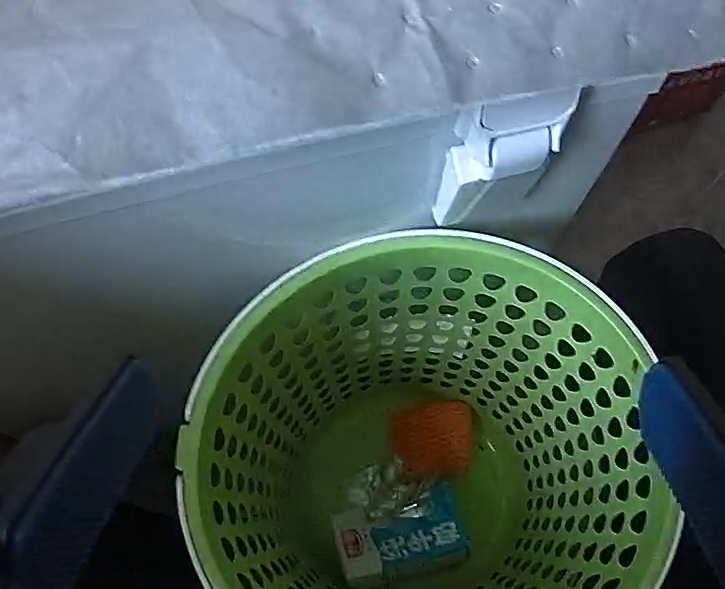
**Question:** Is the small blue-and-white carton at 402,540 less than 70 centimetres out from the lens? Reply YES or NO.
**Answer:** YES

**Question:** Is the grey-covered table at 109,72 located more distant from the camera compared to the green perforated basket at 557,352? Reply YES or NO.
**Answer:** NO

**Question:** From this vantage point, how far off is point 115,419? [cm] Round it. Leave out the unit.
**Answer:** 10

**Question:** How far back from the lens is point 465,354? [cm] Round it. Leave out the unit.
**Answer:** 47

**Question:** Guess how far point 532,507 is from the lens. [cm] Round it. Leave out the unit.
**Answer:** 48

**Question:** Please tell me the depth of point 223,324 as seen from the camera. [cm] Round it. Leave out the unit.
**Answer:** 40

